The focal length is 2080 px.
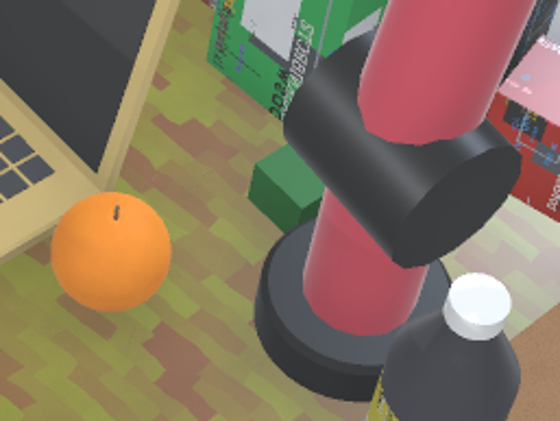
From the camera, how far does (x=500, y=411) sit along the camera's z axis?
3.324 ft

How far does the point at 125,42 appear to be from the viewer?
3.791 feet

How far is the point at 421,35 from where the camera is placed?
98.3cm

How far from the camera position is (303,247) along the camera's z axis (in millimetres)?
1183

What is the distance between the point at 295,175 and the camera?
121.8 cm

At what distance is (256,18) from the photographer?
1246 millimetres
